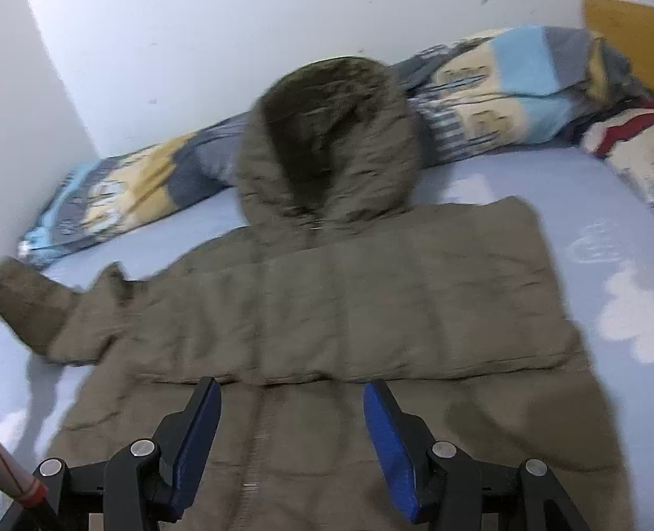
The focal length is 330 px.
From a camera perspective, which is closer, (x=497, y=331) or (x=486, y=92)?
(x=497, y=331)

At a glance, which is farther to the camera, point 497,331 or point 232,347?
point 232,347

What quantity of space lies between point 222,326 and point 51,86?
138.1cm

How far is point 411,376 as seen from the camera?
21.5 cm

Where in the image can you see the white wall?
(190, 10)

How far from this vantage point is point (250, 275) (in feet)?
1.047

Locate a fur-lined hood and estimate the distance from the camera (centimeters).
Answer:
(329,143), 50.0 centimeters

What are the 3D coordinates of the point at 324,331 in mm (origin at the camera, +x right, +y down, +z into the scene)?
(-2, 50, 246)

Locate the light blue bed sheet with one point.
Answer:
(617, 230)

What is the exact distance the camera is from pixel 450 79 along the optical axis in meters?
0.561

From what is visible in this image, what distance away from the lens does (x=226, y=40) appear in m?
0.843

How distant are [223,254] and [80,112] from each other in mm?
1208

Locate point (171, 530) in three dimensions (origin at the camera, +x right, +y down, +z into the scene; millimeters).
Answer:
(-103, 182, 150)

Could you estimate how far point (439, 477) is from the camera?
0.214ft

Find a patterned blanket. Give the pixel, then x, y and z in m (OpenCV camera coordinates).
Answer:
(483, 86), at (0.308, -0.349, 0.508)

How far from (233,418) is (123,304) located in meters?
0.254

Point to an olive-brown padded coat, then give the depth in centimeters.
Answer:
[351,304], 26.3 centimeters

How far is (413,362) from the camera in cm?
21.6

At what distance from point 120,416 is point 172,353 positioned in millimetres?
91

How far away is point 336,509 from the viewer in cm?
15.6

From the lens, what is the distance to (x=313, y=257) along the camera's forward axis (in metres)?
0.324
